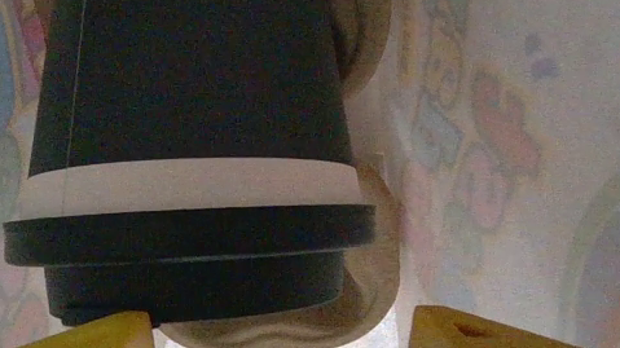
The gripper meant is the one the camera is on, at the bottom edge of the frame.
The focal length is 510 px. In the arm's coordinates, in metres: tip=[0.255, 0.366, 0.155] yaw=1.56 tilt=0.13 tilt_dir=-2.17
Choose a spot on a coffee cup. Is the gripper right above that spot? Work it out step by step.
Coffee cup: at (193, 53)
Going straight down, the gripper lands at: (282, 309)
Gap right in the picture ≈ -0.019 m
Gap up in the picture ≈ 0.047 m
Picture right, in the arm's axes = (cos(yaw), sin(yaw)) = (cos(1.56), sin(1.56)) = (0.011, 1.000)
Picture up, in the arm's axes = (-sin(yaw), cos(yaw)) = (-1.000, 0.011)
Move = gap right × picture right + gap up × picture up = -0.019 × (0.011, 1.000) + 0.047 × (-1.000, 0.011) = (-0.047, -0.018) m
New position = tip + move = (0.255, 0.366) + (-0.047, -0.018) = (0.208, 0.348) m
Length of the move = √((-0.047)² + (-0.018)²) = 0.050 m
Lined up (within 0.02 m)? 0.050 ≥ 0.02, so no
